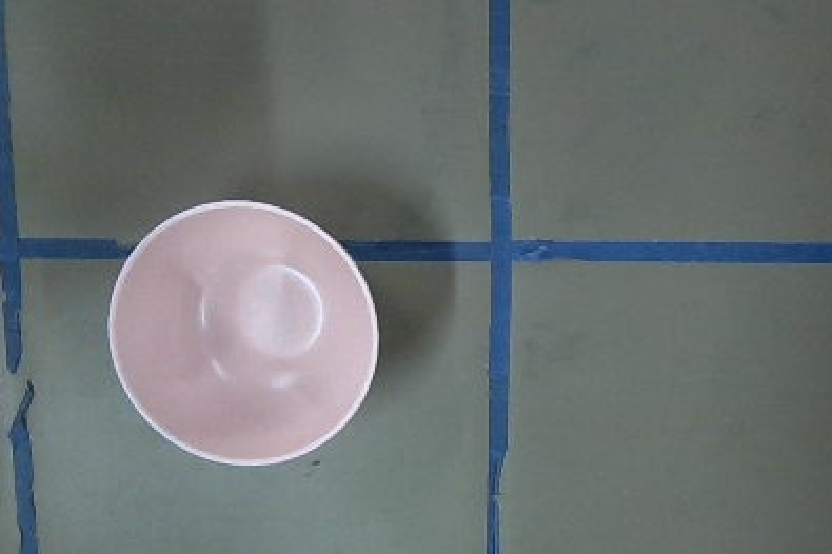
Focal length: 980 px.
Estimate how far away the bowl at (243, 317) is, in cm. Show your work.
Real size ≈ 12.2 cm
Edges: (113, 290), (371, 376)
Size in the image = √((371 − 113)² + (376 − 290)²) = 272 px
Depth = focal length × real size ÷ size in the image = 980 × 12.2 ÷ 272 = 44.0 cm
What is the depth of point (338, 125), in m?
0.474
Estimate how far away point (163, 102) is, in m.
0.474
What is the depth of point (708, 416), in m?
0.491
